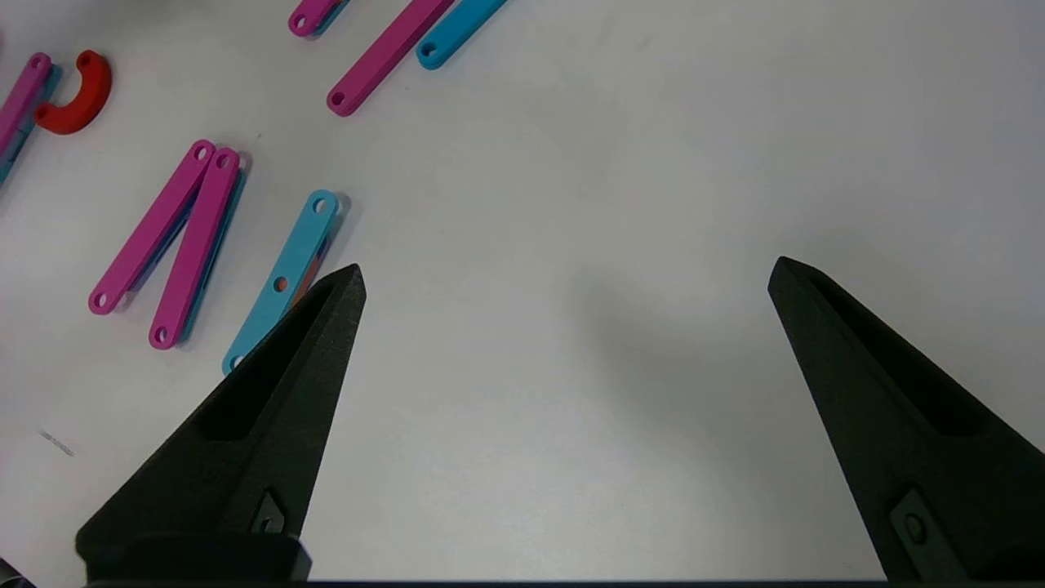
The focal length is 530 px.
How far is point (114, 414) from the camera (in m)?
0.324
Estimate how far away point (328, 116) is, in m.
0.331
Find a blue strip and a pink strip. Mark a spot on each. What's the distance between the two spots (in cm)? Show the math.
Blue strip: at (444, 39), depth ≈ 31.0 cm
Pink strip: at (165, 213), depth ≈ 33.2 cm
Gap in the image plane ≈ 20.4 cm
Depth gap = 33.2 − 31.0 = 2.2 cm
Distance = √(gap in the image plane² + depth gap²) = √(20.4² + 2.2²) = 20.5 cm
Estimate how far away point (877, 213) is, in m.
0.241
